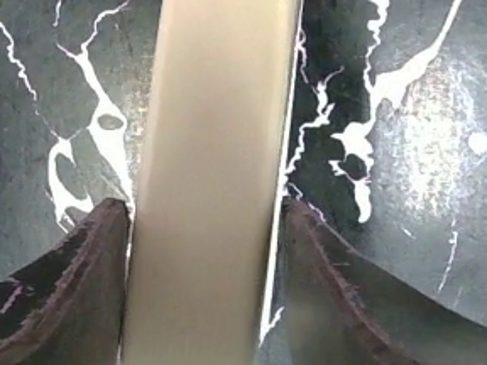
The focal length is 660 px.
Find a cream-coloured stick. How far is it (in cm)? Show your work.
Location: (215, 137)
Edges: (140, 171), (278, 187)
Span in the image = √((278 - 140)² + (187 - 171)²) = 139 px
True span ≈ 2.8 cm
Depth = focal length × true span / span in the image = 660 × 2.8 / 139 = 13.3 cm
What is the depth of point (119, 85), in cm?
18.1
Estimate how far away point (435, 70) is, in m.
0.167
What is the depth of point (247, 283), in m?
0.132
